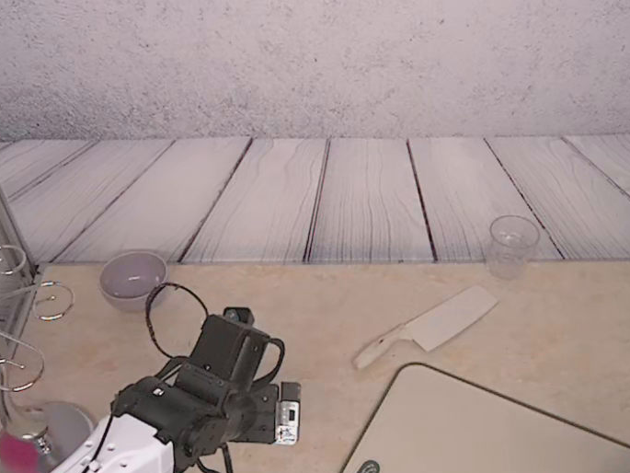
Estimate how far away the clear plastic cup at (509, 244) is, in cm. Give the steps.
Real size ≈ 11.4 cm
Opposite edges: (497, 275), (521, 212)
Apparent size = √((521 − 497)² + (275 − 212)²) = 67 px
Focal length ≈ 690 px
Distance = focal length × real size / apparent size = 690 × 11.4 / 67 = 117.4 cm
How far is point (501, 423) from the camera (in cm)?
101.9
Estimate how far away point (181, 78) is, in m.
1.012
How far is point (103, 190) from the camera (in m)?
1.157
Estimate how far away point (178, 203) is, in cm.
117.4
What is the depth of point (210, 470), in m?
0.672
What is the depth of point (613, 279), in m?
1.226
